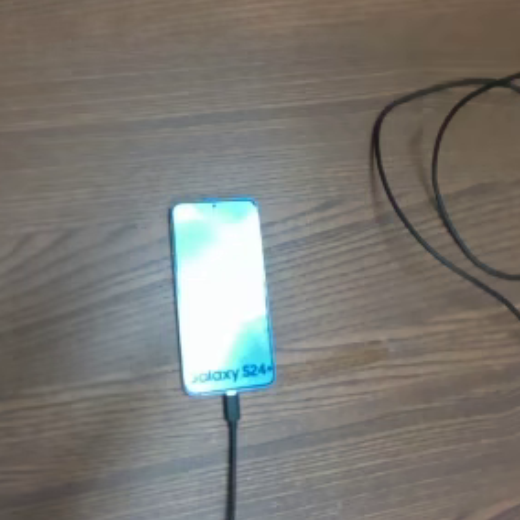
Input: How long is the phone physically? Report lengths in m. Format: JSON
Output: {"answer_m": 0.159}
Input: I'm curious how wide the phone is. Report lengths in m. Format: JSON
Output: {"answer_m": 0.075}
